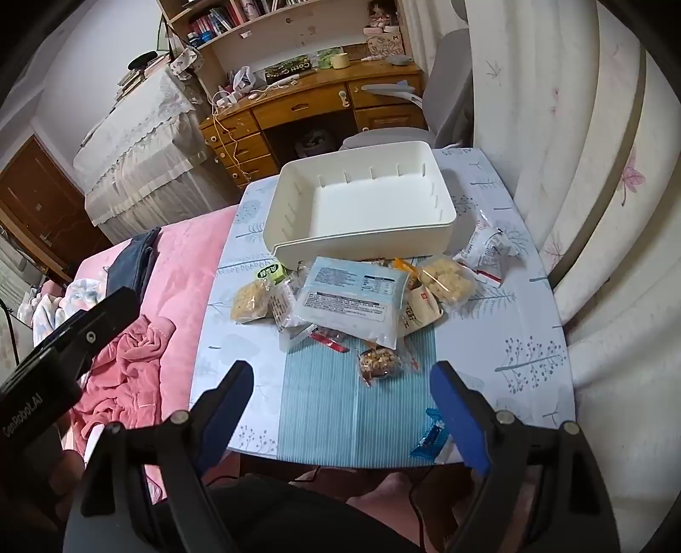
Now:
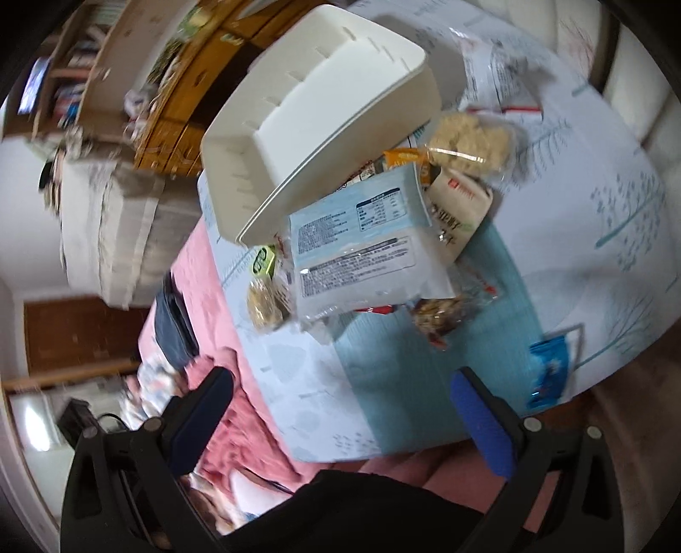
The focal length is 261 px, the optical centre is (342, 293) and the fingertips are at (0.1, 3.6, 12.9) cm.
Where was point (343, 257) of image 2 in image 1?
[342, 297]
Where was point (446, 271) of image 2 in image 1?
[396, 338]
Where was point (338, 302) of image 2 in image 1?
[327, 318]
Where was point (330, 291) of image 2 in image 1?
[324, 310]
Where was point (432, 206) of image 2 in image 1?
[406, 301]
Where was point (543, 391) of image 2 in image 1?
[426, 444]
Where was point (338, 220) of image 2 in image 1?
[350, 277]
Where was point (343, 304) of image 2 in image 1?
[330, 321]
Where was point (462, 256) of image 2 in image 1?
[408, 337]
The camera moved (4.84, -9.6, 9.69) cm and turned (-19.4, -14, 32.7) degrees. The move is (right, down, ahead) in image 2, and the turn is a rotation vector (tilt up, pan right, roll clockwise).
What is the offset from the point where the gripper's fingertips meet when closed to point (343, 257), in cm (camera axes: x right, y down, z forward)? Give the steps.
In image 1: (342, 297)
Lens distortion: small
Corrected for the turn = (342, 297) rotated by (19.4, 14, -32.7) degrees = (382, 189)
Disparity in y = 189 − 257 = -68 px
Pixels from centre = 189 − 293 = -104 px
Depth = (focal length × move down − pixels from centre × move ahead) / disparity = (261 × (-9.6) − (-104) × 9.69) / (-68) = (-2505.6 − (-1007.76)) / (-68) = -1497.84 / (-68) = 22.0 cm
Right of the camera = (x − centre x) × depth / focal length = (343 − 342) × 22.0 / 261 = 0.1 cm
Down from the camera = (y − centre y) × depth / focal length = (257 − 293) × 22.0 / 261 = -3.0 cm
Offset = (right, down, depth) − fingertips = (0.1, -3.0, 22.0) − (0.1, 3.6, 12.9) = (0.0, -6.6, 9.1) cm
Would the fingertips close on that exact spot? no
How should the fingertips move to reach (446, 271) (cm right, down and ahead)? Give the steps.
In image 1: (396, 338)
Lens distortion: small
Corrected for the turn = (396, 338) rotated by (19.4, 14, -32.7) degrees = (458, 193)
Disparity in y = 193 − 271 = -78 px
Pixels from centre = 193 − 293 = -100 px
Depth = (focal length × move down − pixels from centre × move ahead) / disparity = (261 × (-9.6) − (-100) × 9.69) / (-78) = (-2505.6 − (-969)) / (-78) = -1536.6 / (-78) = 19.7 cm
Right of the camera ≈ 8.3 cm
Down from the camera ≈ -1.7 cm
Offset = (right, down, depth) − fingertips = (8.3, -1.7, 19.7) − (0.1, 3.6, 12.9) = (8.2, -5.3, 6.8) cm
Would the fingertips close on that exact spot? no
